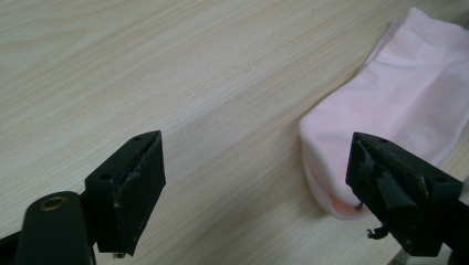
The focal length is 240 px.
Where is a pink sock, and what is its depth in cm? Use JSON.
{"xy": [400, 103], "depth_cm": 17.2}
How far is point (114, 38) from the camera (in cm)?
17.3
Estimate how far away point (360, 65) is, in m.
0.183
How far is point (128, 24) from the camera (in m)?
0.178
